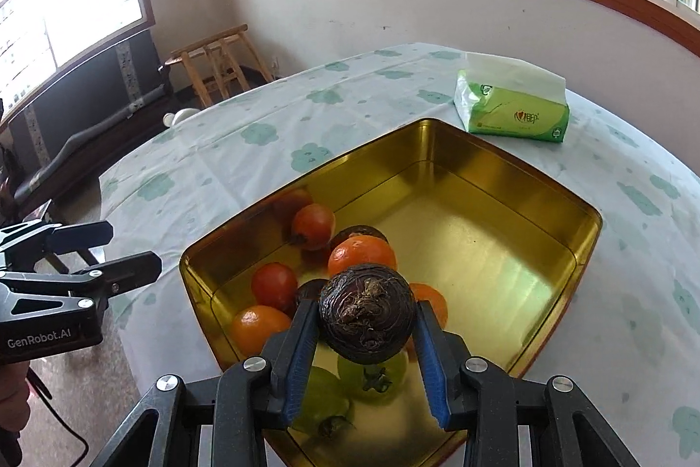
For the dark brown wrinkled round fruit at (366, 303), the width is 1.4 inches.
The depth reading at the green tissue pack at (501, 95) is 11.3 inches.
